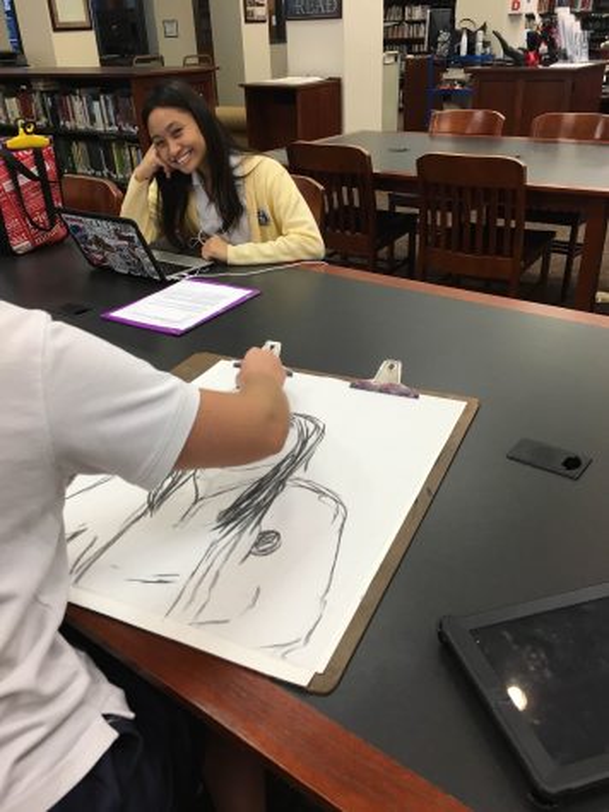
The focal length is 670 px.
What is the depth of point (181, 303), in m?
1.368
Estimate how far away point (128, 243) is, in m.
1.547
